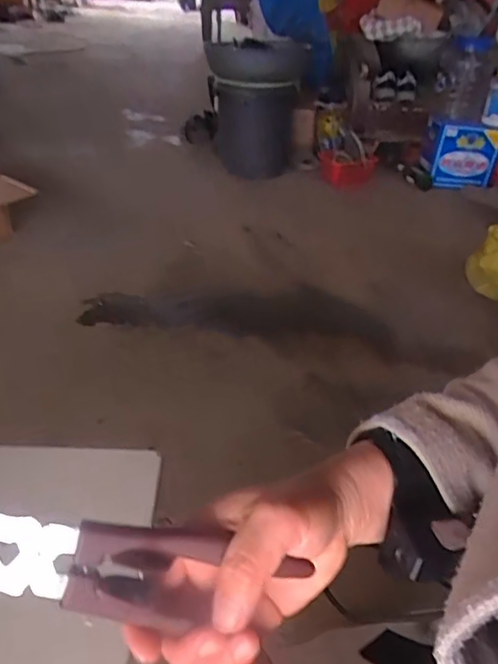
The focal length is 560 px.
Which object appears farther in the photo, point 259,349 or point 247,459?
point 259,349

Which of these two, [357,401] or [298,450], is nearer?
[298,450]

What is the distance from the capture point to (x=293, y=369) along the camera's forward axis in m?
1.519

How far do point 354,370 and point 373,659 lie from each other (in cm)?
116.5

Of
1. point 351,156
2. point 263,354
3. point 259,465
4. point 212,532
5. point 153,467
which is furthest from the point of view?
point 351,156

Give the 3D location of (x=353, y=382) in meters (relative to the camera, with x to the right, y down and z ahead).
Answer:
(0.282, 0.141, 1.503)

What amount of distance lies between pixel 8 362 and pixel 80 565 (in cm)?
142.7

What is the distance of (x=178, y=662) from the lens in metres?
0.241

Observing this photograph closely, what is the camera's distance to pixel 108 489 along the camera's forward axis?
0.452m

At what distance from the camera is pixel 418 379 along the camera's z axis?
5.111ft

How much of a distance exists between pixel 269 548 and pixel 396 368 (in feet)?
4.538

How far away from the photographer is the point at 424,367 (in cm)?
158.4

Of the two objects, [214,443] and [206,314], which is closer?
[214,443]

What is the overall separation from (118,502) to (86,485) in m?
0.030

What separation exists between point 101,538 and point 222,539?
5.7cm

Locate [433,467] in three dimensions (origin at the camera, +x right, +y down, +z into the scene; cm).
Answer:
(10.7, 7.9, 31.7)

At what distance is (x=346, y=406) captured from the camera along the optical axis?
141.6 cm

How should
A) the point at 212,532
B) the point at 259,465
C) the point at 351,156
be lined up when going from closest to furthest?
the point at 212,532 < the point at 259,465 < the point at 351,156

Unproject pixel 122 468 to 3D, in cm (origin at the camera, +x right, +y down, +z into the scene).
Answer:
(-10.6, 11.5, 45.4)

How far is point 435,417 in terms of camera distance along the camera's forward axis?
347mm

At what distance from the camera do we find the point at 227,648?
24.0 centimetres

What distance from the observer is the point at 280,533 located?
0.244 meters

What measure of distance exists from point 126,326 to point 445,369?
3.184 ft
